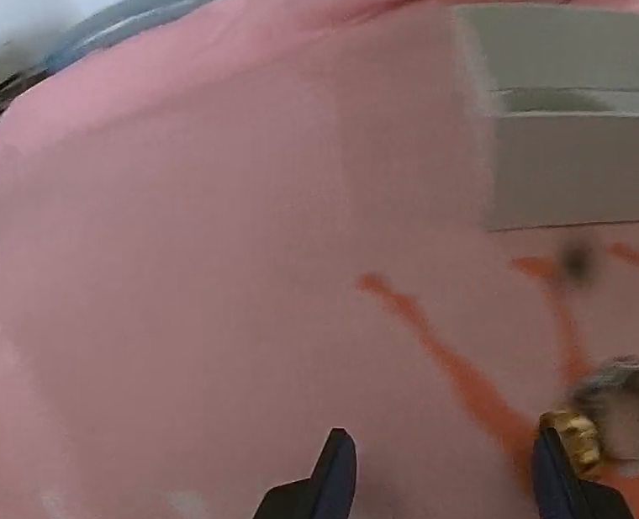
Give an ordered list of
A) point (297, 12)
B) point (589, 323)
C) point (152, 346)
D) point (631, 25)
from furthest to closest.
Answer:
point (297, 12) > point (631, 25) > point (152, 346) > point (589, 323)

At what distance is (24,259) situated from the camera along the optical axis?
8.18 inches

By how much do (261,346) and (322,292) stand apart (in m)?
0.026

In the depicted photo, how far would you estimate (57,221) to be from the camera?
0.720ft

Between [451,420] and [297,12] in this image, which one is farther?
[297,12]

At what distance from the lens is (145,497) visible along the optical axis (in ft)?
0.428

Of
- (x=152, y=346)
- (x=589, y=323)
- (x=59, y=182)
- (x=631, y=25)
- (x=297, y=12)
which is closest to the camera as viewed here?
(x=589, y=323)

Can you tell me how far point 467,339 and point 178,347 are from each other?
9.1 centimetres

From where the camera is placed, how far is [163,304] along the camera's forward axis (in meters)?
0.175

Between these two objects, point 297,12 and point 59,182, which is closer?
point 59,182

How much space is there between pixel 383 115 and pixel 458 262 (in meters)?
0.089

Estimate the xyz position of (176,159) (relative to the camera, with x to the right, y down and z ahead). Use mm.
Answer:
(-67, -46, 230)

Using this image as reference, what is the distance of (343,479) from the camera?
104 millimetres

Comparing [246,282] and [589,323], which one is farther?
[246,282]

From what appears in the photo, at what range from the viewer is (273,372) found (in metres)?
0.149

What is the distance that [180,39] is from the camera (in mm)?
280

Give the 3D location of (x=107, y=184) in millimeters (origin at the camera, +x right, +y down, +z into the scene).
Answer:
(-102, -36, 229)

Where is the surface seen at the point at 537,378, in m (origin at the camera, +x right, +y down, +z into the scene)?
(0.059, 0.033, 0.129)

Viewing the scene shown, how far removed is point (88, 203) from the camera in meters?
0.223

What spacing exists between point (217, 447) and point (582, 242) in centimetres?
13.3

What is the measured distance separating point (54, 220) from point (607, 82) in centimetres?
26.8

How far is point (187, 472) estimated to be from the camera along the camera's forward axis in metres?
0.133

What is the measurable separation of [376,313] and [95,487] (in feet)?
0.336
